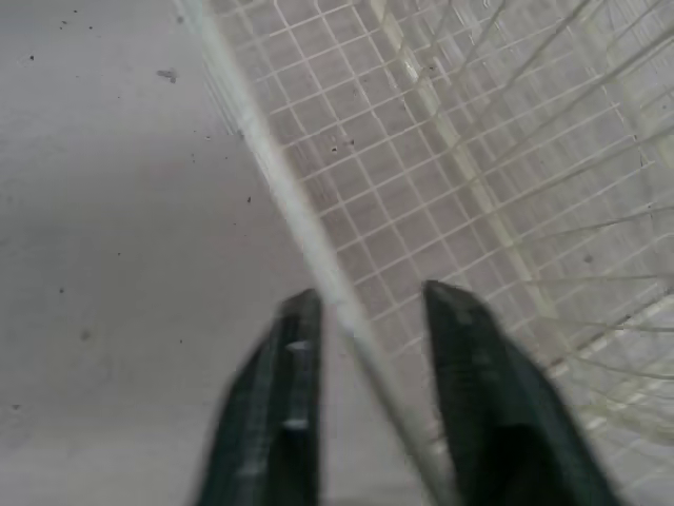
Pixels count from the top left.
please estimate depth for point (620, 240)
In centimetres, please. 17.9 centimetres
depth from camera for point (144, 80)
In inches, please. 6.6 inches
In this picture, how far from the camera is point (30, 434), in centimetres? 14.9 centimetres
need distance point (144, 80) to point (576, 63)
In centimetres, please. 19.0 centimetres
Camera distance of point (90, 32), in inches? 6.6 inches
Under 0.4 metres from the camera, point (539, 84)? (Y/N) Y
